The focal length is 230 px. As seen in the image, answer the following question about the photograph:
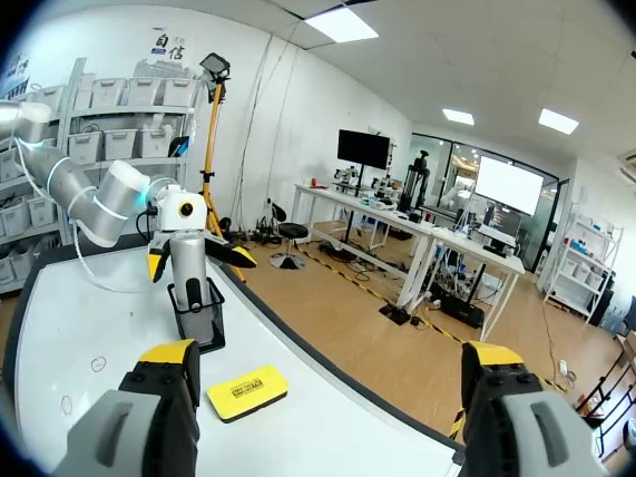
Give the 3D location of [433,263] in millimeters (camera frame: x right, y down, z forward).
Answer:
(1251, 268, 2311)

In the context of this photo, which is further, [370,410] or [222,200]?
[222,200]

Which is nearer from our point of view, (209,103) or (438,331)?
(438,331)

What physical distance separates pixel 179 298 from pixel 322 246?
2.699 m

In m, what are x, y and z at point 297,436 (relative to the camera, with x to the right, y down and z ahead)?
(-0.030, 0.250, 0.219)

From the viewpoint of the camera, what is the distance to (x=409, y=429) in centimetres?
23.4

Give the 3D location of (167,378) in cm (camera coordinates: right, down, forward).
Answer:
(-5.8, 5.2, 6.4)

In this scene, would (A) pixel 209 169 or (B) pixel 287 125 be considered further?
(B) pixel 287 125

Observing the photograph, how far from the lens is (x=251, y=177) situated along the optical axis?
269.0 centimetres

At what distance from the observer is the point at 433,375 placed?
1182mm

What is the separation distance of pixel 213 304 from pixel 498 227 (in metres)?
2.160

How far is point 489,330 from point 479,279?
0.640 metres

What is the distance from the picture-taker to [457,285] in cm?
229.4

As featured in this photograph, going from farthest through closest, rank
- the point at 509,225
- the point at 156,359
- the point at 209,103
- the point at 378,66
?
the point at 378,66 → the point at 209,103 → the point at 509,225 → the point at 156,359

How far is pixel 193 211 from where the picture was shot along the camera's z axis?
13.60 inches

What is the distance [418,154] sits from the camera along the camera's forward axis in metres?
5.290

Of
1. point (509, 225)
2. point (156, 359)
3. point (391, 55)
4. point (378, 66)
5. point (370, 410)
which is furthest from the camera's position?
point (378, 66)

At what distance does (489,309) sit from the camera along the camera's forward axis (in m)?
2.012

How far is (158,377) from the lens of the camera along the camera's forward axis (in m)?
0.063

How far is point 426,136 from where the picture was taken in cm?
505.7

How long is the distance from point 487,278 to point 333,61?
369.5 centimetres

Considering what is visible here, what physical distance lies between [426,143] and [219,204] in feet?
16.450

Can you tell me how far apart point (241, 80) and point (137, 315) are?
265.5cm
